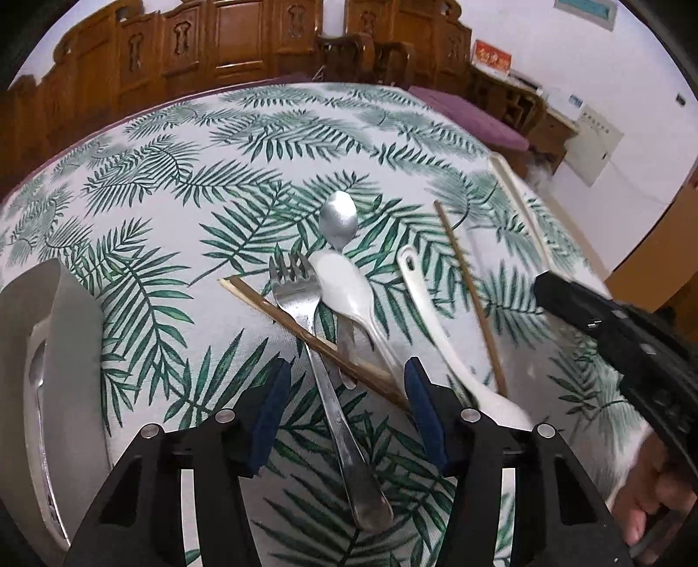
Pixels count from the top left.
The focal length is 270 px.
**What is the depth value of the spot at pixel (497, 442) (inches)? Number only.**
2.4

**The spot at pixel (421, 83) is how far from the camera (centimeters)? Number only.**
98.8

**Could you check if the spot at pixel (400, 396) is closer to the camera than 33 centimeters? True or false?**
True

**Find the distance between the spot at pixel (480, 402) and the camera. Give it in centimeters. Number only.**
13.2

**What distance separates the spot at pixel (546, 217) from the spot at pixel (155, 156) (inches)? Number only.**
20.2

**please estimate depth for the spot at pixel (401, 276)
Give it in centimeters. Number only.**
18.2

